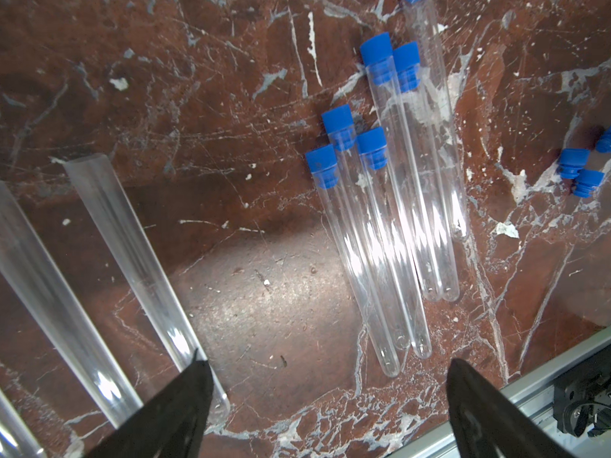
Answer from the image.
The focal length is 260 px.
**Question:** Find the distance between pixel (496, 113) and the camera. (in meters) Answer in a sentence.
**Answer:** Pixel (496, 113) sits 0.166 meters from the camera.

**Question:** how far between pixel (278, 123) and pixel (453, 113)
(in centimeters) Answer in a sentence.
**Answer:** Pixel (278, 123) and pixel (453, 113) are 11.3 centimeters apart.

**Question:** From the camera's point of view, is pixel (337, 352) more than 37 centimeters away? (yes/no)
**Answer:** No.

